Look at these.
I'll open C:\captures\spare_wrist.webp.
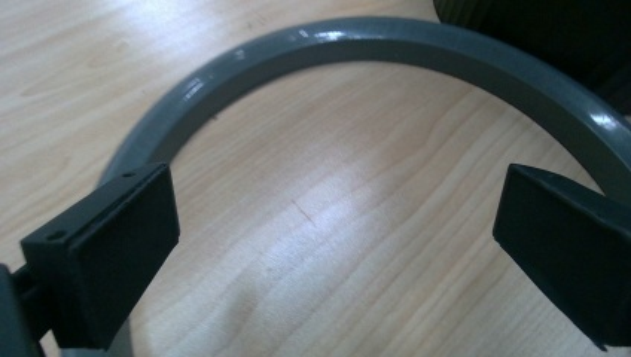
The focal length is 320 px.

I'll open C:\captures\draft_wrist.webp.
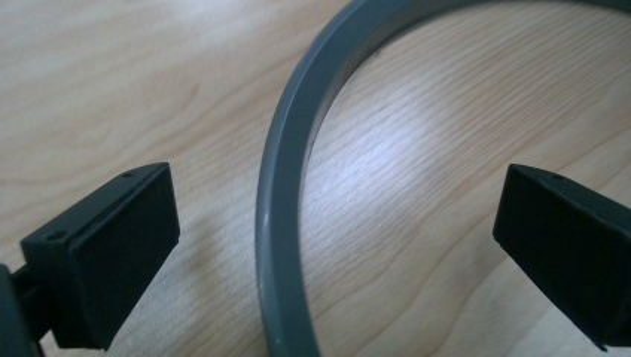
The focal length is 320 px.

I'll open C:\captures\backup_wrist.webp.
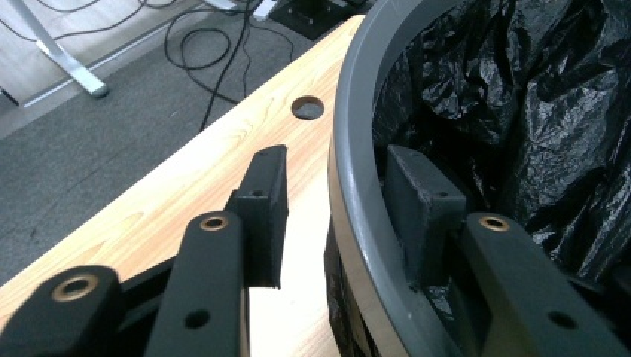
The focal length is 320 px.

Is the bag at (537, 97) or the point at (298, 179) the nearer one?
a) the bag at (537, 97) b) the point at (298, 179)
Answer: a) the bag at (537, 97)
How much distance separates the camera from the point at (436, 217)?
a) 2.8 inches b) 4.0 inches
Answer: a) 2.8 inches
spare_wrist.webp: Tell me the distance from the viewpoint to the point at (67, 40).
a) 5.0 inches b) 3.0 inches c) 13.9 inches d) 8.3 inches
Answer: d) 8.3 inches
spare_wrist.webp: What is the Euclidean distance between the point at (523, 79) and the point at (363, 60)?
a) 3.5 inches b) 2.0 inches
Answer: a) 3.5 inches
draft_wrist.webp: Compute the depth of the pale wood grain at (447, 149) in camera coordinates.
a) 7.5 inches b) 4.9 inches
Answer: b) 4.9 inches
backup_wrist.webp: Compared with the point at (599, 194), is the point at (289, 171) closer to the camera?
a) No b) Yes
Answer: a) No
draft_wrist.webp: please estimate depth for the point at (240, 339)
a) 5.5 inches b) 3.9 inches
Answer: b) 3.9 inches
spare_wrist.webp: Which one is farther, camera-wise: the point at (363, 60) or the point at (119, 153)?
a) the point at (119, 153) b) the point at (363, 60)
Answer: b) the point at (363, 60)
